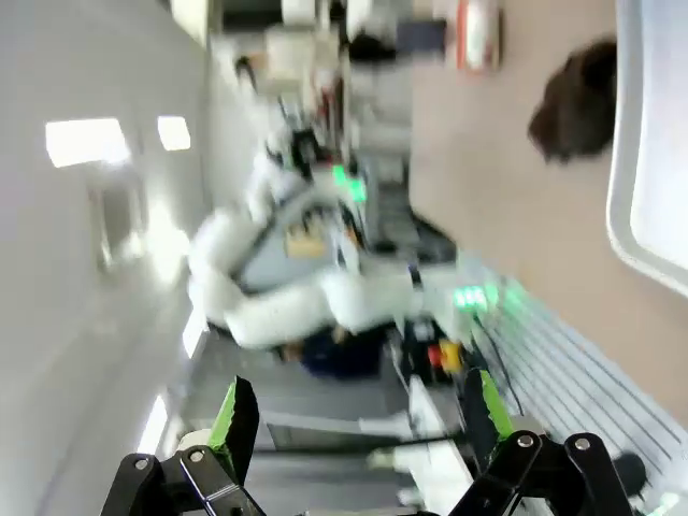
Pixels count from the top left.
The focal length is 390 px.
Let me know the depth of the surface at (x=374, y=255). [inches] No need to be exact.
Somewhere near 95 in.
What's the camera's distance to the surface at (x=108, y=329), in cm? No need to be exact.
About 261 cm.
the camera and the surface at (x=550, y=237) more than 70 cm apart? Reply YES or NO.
NO.
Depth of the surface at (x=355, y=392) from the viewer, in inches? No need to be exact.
160 in.
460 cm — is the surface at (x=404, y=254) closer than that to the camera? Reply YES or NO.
YES.
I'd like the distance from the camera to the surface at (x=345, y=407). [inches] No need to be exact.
Maybe 153 in.
